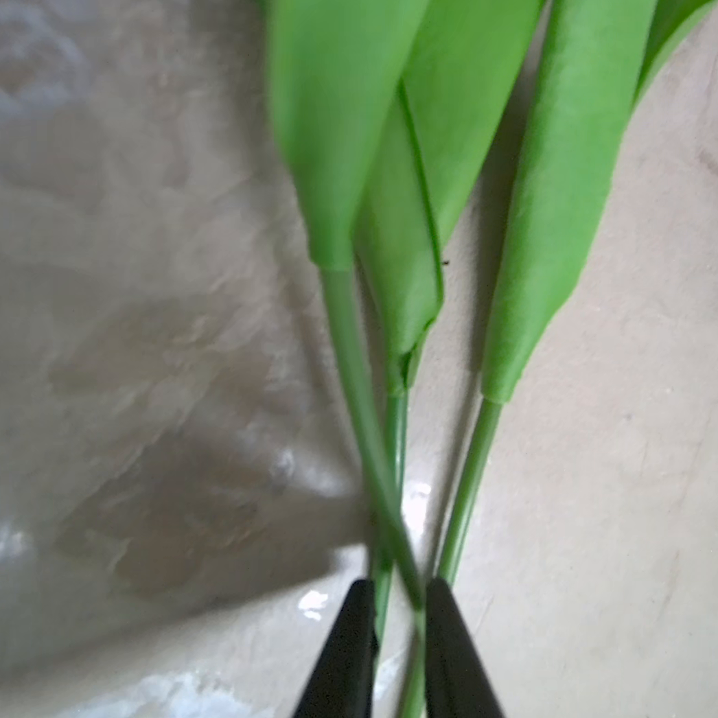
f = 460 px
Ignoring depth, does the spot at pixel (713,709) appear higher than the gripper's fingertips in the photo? no
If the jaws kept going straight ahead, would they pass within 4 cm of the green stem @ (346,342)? no
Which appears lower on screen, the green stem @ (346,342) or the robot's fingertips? the robot's fingertips
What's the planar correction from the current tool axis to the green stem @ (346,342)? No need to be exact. left: 1 cm; up: 5 cm
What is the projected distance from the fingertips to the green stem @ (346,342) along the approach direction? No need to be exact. 1 cm
